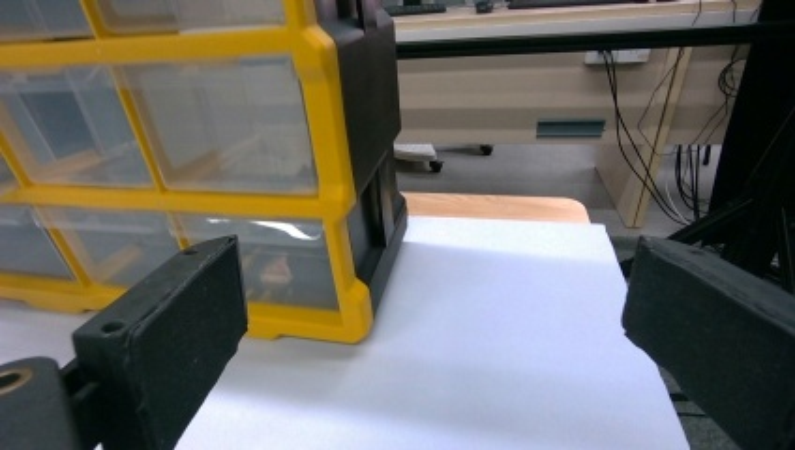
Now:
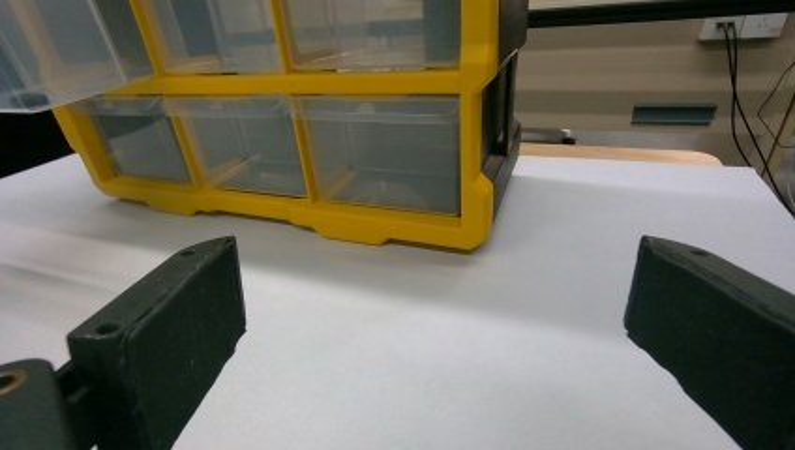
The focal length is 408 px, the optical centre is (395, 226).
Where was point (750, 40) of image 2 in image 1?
[625, 64]
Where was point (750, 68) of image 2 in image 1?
[627, 88]
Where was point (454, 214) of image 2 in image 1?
[337, 312]
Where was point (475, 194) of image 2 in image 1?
[350, 301]
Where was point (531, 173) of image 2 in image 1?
[420, 238]
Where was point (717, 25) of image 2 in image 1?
[598, 51]
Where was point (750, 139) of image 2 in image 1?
[633, 149]
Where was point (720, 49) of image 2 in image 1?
[603, 71]
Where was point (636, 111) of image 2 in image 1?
[539, 126]
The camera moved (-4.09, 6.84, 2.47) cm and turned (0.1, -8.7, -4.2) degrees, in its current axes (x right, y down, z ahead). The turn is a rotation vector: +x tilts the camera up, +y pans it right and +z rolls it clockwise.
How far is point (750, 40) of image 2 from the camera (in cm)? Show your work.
Match in image 1: (625, 64)
Lens distortion: small
Corrected for the turn = (625, 64) rotated by (-0.1, 8.7, 4.2) degrees = (728, 69)
Disparity in y = 69 − 40 = 29 px
Pixels from centre = 69 − 226 = -157 px
Depth = (focal length × move down − pixels from centre × move ahead) / disparity = (408 × 6.84 − (-157) × 2.47) / 29 = (2790.72 − (-387.79)) / 29 = 3178.51 / 29 = 109.6 cm
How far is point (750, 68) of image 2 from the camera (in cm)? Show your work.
Match in image 1: (627, 88)
Lens distortion: small
Corrected for the turn = (627, 88) rotated by (-0.1, 8.7, 4.2) degrees = (728, 95)
Disparity in y = 95 − 68 = 27 px
Pixels from centre = 95 − 226 = -131 px
Depth = (focal length × move down − pixels from centre × move ahead) / disparity = (408 × 6.84 − (-131) × 2.47) / 27 = (2790.72 − (-323.57)) / 27 = 3114.29 / 27 = 115.3 cm
